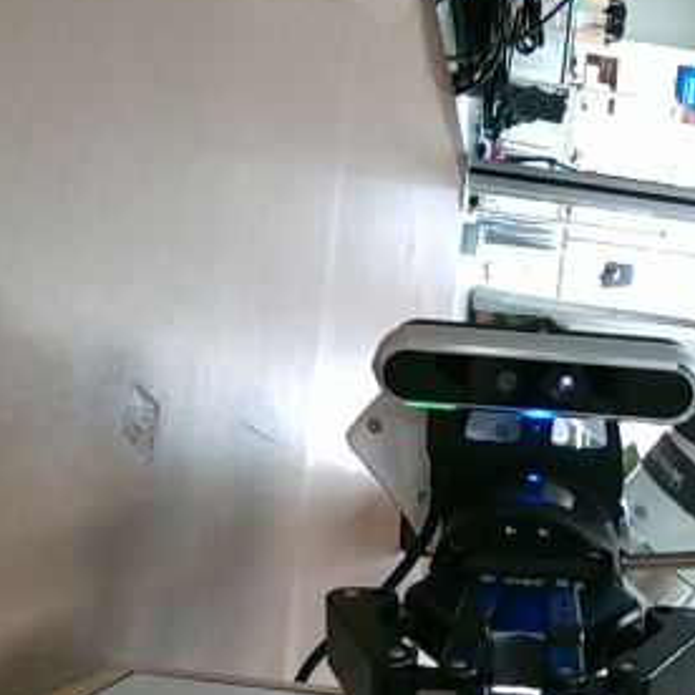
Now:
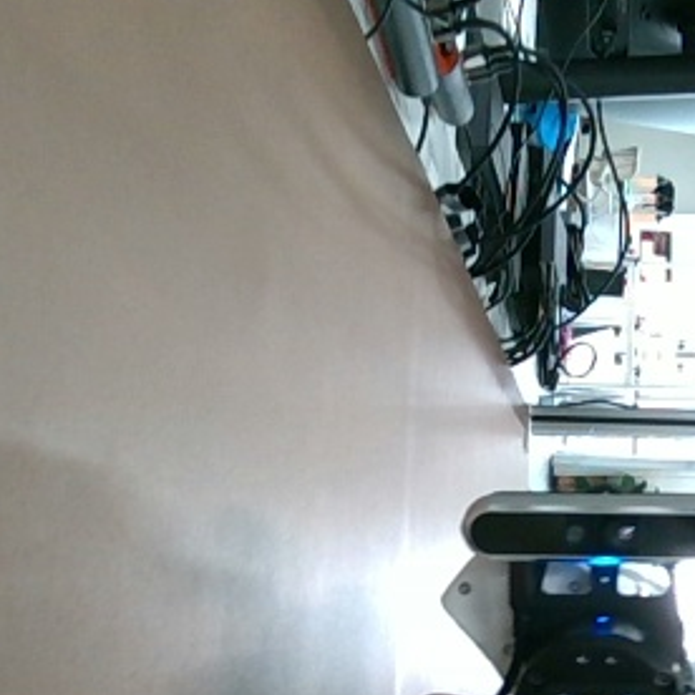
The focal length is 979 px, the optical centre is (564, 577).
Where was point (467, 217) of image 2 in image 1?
out of view
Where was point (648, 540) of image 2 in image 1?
moved
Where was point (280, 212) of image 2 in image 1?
out of view
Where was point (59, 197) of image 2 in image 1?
out of view
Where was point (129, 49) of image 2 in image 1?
out of view
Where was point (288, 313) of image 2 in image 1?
out of view
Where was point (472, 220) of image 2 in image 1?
out of view
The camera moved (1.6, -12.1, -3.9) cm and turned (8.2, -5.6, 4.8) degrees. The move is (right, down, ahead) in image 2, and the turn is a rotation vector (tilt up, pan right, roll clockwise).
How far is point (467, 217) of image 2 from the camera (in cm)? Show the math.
Match in image 1: out of view, so can't triangulate
Depth: about 88.2 cm
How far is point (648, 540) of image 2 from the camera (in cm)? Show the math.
Match in image 1: it moved, so can't triangulate
Depth: about 42.1 cm
